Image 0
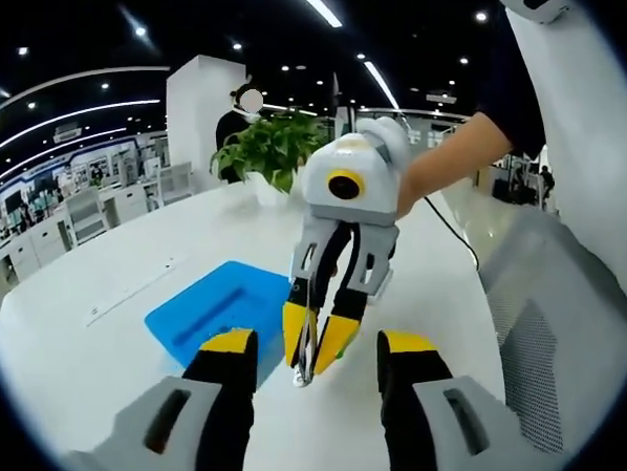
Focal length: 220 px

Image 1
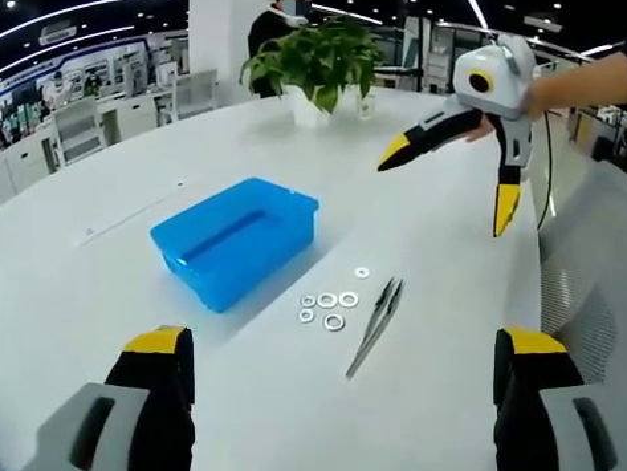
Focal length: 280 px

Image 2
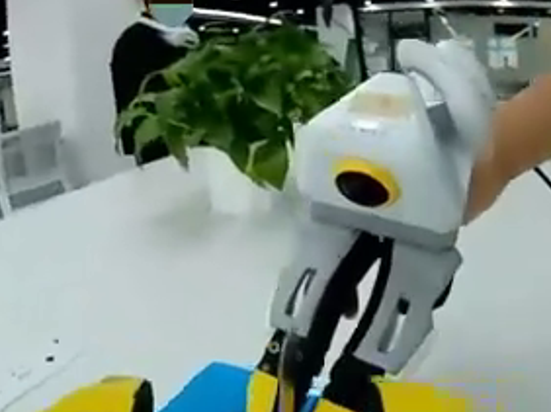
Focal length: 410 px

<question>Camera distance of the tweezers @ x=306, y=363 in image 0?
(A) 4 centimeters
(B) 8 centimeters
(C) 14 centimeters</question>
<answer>C</answer>
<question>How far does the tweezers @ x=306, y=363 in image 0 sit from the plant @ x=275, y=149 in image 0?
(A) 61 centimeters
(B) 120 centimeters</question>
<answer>A</answer>
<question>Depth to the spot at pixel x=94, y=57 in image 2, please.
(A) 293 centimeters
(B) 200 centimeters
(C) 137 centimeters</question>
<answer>A</answer>
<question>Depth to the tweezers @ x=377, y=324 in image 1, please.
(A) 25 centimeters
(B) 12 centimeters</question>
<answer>A</answer>
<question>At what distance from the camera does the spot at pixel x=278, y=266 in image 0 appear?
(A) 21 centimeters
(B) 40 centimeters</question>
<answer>B</answer>
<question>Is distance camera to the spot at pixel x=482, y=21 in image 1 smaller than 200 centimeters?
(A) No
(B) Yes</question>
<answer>A</answer>
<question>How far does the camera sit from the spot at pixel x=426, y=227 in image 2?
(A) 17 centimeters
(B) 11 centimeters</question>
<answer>A</answer>
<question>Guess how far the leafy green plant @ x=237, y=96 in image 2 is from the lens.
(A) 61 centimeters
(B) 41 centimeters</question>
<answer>A</answer>
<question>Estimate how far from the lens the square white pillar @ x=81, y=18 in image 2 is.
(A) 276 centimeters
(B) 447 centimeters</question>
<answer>A</answer>
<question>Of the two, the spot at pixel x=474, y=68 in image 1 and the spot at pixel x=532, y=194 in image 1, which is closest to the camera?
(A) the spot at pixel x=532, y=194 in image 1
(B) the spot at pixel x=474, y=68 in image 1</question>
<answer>B</answer>
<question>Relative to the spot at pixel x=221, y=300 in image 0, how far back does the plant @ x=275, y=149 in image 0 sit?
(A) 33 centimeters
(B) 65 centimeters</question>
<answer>A</answer>
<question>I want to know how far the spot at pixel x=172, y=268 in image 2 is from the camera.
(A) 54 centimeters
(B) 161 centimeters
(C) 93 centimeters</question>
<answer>A</answer>
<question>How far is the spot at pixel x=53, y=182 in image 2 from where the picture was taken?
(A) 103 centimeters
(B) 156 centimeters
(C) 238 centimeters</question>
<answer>C</answer>
